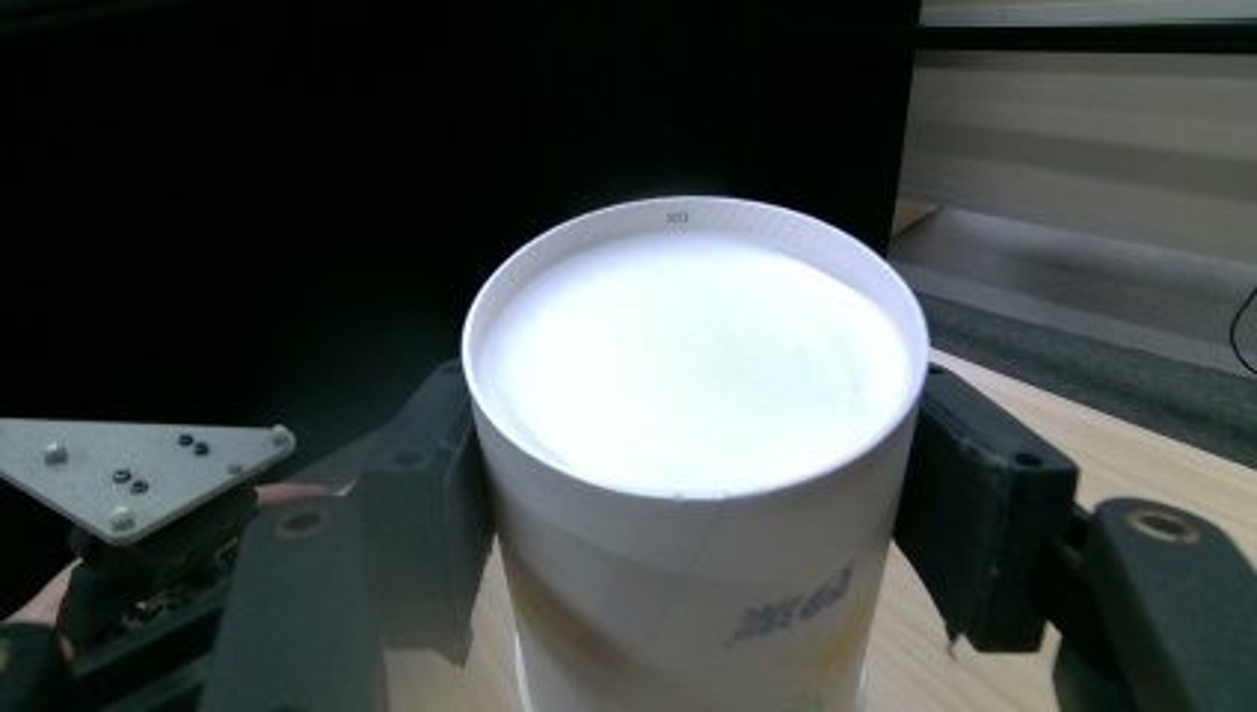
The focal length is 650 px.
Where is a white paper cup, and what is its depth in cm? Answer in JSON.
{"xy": [695, 342], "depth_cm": 8.2}
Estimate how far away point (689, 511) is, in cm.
6.3
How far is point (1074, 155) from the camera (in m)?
1.428
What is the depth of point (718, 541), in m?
0.065
